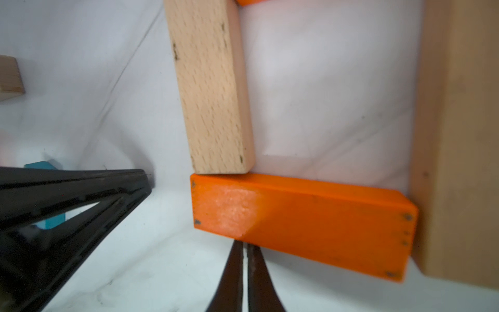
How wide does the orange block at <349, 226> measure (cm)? 3.1
